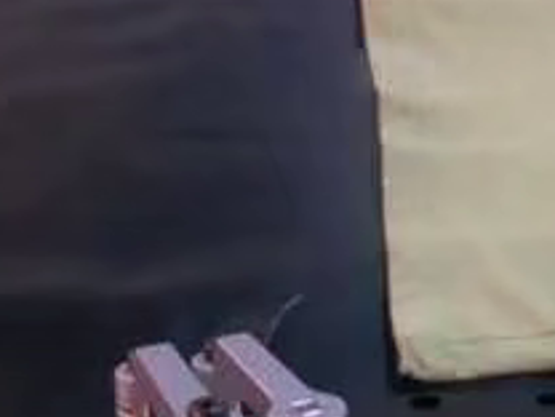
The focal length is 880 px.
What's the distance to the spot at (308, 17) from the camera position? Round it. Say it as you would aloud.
Fifty-three centimetres.
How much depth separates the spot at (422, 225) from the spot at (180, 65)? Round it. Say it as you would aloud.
Twelve centimetres.
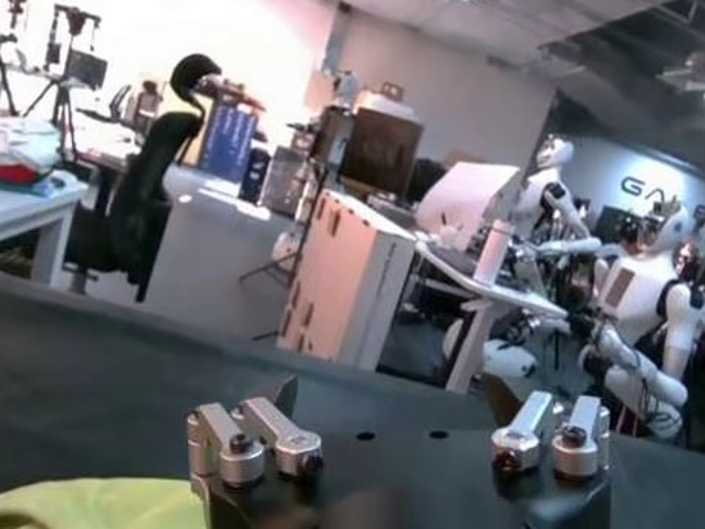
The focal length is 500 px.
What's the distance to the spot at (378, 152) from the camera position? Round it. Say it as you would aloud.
Two hundred twenty-three centimetres.
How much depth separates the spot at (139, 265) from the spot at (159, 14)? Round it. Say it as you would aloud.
Four hundred seventy-six centimetres.
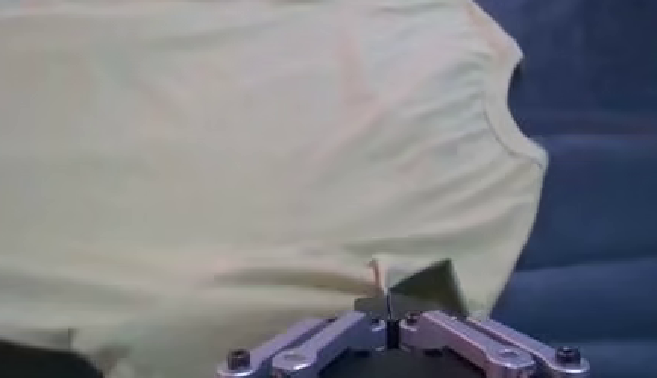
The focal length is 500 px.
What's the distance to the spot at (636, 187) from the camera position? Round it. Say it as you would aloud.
Thirty centimetres.
